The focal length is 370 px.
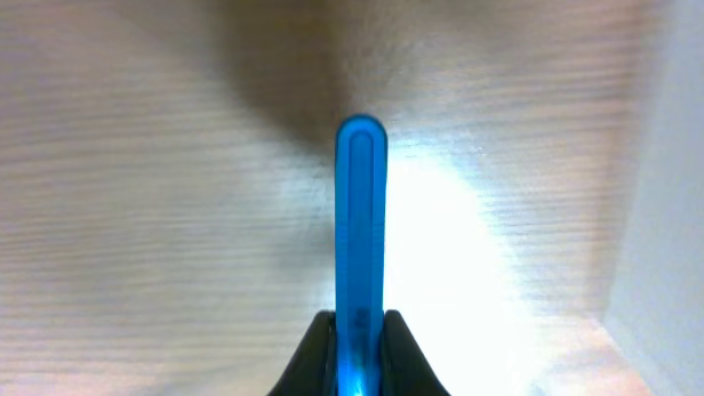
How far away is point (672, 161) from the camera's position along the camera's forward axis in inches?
5.20

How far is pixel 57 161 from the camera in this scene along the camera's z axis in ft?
0.423

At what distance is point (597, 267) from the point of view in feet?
0.503

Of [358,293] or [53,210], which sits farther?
[53,210]

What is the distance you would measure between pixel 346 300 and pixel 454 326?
0.109m

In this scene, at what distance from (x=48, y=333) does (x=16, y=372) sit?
36mm

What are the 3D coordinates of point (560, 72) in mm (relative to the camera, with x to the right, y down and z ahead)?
(66, -40, 118)

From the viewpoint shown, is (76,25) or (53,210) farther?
(53,210)

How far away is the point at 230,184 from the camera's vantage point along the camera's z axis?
0.134 metres

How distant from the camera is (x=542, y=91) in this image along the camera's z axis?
0.121 metres

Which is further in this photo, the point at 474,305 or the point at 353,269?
the point at 474,305

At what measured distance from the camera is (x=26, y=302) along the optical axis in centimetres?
15.8

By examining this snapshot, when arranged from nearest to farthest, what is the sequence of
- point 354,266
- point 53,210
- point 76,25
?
point 354,266
point 76,25
point 53,210

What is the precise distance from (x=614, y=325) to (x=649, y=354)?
3.0cm

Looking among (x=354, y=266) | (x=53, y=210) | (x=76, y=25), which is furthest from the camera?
(x=53, y=210)

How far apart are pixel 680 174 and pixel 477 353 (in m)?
0.110

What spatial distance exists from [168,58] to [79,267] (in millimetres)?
98

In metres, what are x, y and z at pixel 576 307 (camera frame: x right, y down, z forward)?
(0.099, 0.049, 0.163)

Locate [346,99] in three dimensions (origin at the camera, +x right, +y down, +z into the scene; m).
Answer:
(-0.002, -0.032, 0.121)

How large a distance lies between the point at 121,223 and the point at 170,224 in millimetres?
19

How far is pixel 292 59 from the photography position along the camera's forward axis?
11.5 cm

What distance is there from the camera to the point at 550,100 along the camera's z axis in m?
0.122

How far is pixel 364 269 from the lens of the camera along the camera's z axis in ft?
0.247
